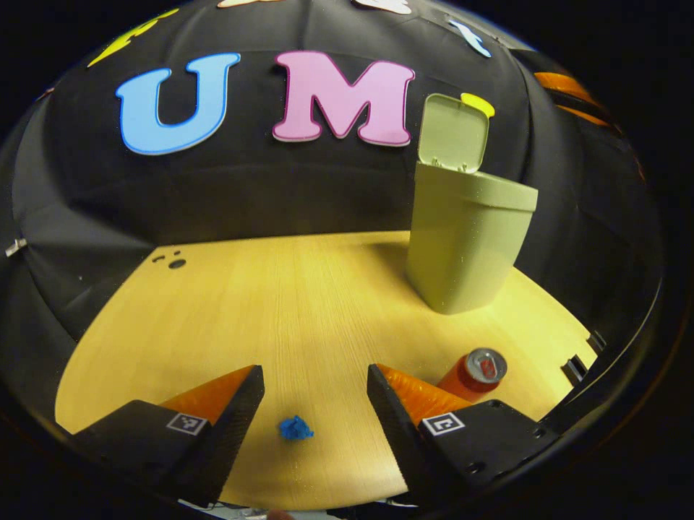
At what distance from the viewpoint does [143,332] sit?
0.911 feet

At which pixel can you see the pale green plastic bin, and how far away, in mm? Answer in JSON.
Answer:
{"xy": [468, 241], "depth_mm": 333}

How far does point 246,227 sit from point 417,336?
531 millimetres

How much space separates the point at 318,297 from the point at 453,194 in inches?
12.63

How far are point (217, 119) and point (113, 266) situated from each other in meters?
0.609

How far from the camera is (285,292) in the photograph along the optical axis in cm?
44.5

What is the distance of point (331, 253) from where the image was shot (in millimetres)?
605

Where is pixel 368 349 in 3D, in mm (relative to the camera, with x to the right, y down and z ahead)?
(36, 155, 329)

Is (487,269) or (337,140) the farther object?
(337,140)

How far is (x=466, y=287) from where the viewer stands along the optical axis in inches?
14.93

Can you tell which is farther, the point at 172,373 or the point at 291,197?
the point at 291,197

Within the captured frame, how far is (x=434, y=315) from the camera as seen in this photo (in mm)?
411

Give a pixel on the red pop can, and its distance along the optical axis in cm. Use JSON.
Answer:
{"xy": [475, 374], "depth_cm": 17.4}

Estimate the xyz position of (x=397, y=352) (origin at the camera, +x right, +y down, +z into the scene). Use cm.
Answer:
(8.3, 16.0, 32.6)

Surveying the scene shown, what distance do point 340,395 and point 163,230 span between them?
0.665 meters

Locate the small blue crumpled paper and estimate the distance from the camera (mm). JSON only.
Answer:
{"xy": [296, 429], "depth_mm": 195}

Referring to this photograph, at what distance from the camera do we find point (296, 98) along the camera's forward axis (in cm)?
38.2

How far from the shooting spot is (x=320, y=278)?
500mm

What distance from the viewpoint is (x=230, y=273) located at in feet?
1.604

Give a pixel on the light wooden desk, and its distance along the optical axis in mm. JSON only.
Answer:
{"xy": [296, 303], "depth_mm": 415}
